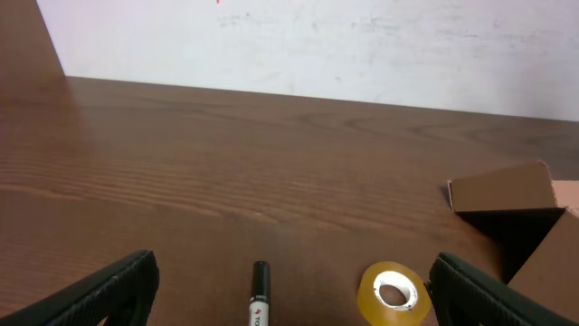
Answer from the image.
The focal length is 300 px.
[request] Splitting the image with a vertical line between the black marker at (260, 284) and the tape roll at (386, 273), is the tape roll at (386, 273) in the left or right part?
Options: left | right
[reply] right
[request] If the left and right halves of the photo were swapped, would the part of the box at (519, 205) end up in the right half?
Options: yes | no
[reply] no
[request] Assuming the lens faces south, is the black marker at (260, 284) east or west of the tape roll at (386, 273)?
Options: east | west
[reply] east
